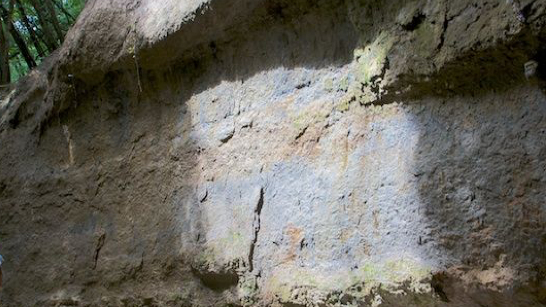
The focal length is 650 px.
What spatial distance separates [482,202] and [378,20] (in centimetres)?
182

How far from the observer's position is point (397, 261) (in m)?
4.67

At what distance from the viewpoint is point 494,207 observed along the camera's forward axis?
13.5 feet

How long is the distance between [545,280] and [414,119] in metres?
1.51

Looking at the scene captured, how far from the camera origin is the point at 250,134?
20.9 ft

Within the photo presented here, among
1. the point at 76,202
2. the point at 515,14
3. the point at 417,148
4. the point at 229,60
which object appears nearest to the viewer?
the point at 515,14

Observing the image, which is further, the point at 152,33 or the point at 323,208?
the point at 152,33

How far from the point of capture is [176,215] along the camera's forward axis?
275 inches

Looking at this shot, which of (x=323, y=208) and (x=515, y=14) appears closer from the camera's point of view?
(x=515, y=14)

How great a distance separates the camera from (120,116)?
26.3 ft

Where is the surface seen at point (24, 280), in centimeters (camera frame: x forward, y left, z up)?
(818, 314, -161)

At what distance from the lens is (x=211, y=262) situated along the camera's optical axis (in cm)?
639

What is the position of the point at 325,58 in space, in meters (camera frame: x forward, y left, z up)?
(5.78, -0.47, 0.85)

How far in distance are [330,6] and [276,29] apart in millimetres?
717

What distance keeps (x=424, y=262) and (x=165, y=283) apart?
11.1ft

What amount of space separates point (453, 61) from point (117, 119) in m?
4.86

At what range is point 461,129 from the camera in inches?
174

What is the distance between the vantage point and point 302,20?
6056mm

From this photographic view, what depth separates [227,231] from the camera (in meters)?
6.32

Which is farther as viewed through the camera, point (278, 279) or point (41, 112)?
point (41, 112)

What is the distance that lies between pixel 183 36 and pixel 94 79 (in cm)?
177

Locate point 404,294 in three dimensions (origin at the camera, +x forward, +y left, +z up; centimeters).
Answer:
(463, -95, -101)

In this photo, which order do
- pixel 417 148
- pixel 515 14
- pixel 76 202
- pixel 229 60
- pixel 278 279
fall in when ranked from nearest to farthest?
pixel 515 14
pixel 417 148
pixel 278 279
pixel 229 60
pixel 76 202
